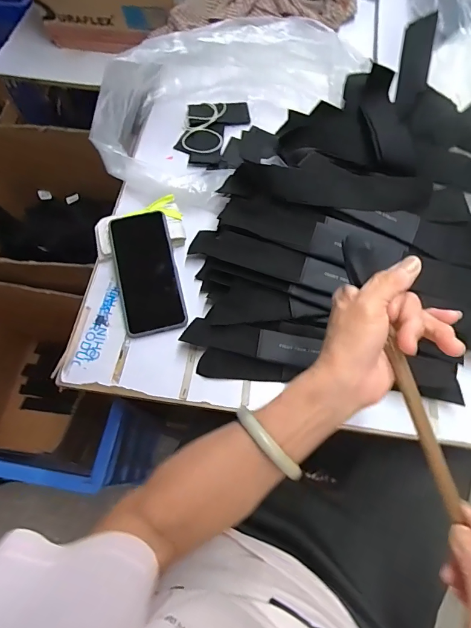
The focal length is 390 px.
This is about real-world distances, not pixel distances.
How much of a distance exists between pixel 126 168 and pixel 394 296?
44.1 cm

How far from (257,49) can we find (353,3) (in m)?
0.353

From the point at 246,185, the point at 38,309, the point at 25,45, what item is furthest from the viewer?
the point at 38,309

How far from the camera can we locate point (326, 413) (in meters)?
0.292

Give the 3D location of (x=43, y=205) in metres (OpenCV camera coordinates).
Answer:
(-0.587, -0.330, 1.162)

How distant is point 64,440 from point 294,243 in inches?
23.29

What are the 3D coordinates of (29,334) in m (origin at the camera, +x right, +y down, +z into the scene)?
(-0.588, 0.057, 1.102)

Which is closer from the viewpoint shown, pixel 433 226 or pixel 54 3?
pixel 433 226

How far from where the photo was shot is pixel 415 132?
524mm

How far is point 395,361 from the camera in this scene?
1.005 feet

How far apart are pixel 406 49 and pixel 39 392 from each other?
1160 millimetres

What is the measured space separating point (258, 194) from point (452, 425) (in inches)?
14.10

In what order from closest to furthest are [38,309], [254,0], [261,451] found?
[261,451]
[254,0]
[38,309]

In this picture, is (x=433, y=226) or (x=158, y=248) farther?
(x=158, y=248)

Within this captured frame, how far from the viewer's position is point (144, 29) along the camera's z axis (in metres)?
0.797

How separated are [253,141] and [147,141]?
17.7 cm

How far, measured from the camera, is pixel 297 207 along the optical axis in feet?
1.547

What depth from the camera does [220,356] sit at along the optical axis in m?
0.473

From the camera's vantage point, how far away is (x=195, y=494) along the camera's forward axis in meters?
0.297

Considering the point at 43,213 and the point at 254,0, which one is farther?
the point at 43,213

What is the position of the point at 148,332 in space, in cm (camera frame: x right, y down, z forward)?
(-11.0, 2.3, 49.1)

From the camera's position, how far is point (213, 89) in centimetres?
65.3

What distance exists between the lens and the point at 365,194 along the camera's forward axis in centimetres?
46.5
